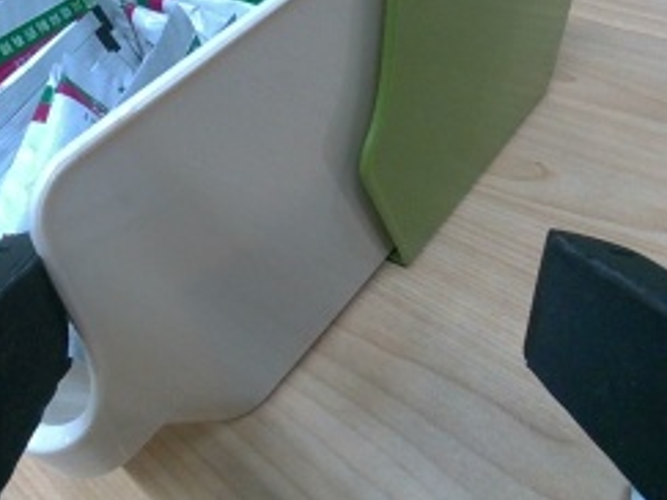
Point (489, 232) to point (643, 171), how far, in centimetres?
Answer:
6.4
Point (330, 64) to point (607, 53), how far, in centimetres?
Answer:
21.9
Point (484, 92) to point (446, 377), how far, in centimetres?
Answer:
8.8
